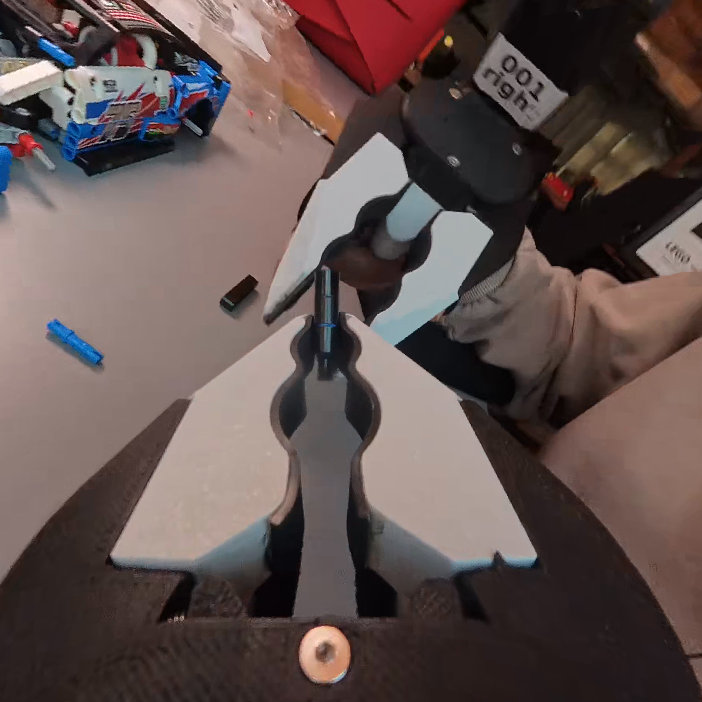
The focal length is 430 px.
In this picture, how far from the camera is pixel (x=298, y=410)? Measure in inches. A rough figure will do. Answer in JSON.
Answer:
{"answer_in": 4}
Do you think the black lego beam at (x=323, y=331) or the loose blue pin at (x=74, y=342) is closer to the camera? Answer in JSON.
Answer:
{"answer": "black lego beam"}
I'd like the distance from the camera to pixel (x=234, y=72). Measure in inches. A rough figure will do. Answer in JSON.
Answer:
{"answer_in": 18}
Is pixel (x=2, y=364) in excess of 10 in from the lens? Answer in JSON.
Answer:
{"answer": false}
